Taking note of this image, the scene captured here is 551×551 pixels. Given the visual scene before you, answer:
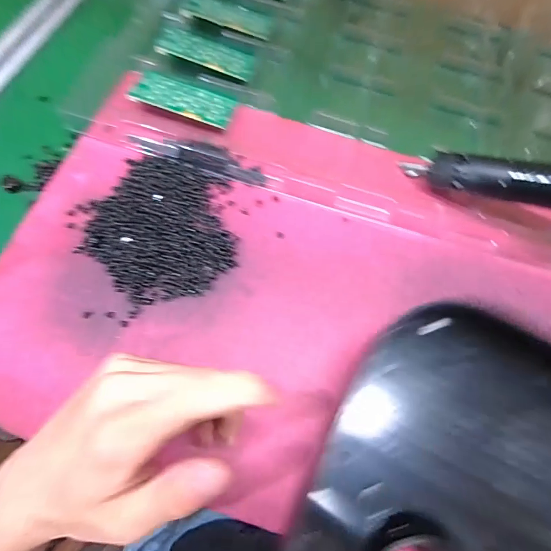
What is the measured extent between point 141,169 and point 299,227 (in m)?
0.148

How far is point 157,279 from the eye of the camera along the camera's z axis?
28.7cm

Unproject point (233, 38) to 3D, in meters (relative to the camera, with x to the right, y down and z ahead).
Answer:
(-0.044, -0.253, 0.386)

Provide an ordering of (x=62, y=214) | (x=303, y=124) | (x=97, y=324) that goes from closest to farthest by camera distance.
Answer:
(x=97, y=324)
(x=62, y=214)
(x=303, y=124)

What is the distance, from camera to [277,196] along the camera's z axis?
326mm

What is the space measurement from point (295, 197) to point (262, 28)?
217 mm

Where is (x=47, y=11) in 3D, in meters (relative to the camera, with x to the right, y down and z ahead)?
(-0.249, -0.290, 0.397)

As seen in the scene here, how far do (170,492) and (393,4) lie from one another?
0.563 m

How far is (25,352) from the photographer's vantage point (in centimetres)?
25.9

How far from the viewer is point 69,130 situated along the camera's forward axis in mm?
332

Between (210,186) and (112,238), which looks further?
(210,186)

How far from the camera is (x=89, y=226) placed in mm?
298

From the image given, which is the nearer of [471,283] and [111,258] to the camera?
[111,258]

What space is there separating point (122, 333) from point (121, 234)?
0.260 ft

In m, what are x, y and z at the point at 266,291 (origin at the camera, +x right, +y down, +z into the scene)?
(-0.007, 0.013, 0.295)

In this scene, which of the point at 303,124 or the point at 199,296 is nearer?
the point at 199,296

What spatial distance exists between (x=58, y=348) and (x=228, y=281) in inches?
5.21

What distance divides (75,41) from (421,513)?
50.0 centimetres

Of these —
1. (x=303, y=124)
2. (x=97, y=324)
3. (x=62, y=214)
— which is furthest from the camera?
(x=303, y=124)

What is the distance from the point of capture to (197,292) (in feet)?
0.948

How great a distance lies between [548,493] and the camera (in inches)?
9.08

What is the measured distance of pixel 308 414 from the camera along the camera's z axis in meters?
0.258

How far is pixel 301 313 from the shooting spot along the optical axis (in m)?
0.291
